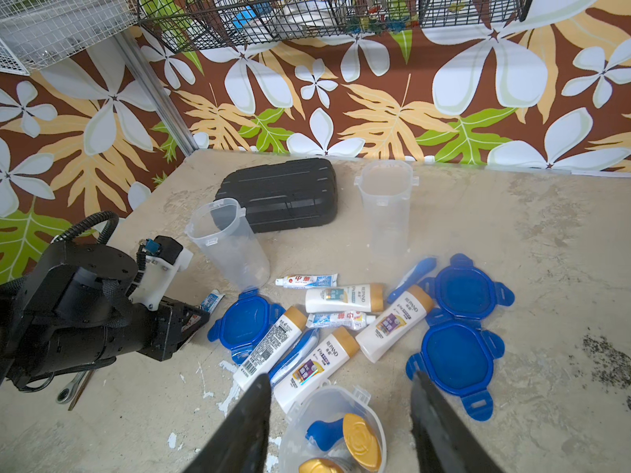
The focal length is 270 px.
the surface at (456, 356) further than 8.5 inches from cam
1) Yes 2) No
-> 1
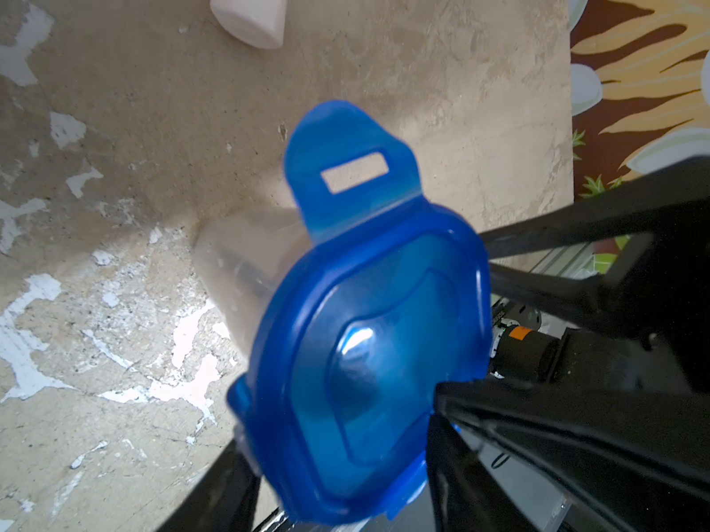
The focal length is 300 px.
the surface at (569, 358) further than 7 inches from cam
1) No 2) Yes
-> 2
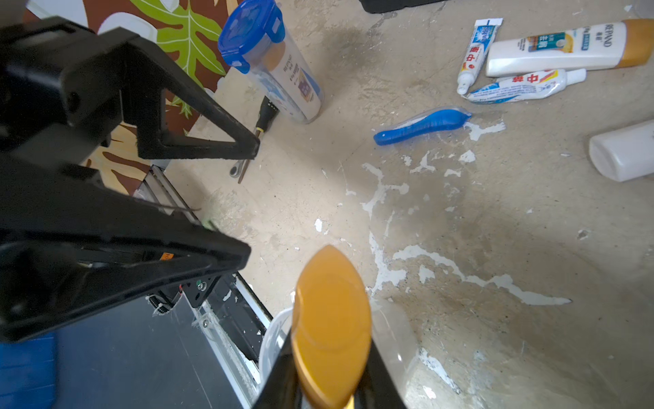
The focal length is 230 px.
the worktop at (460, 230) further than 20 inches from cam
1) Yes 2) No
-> 2
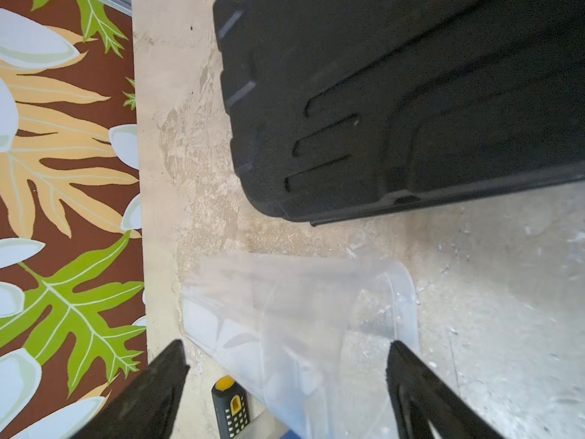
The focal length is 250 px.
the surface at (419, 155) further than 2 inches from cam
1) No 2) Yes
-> 2
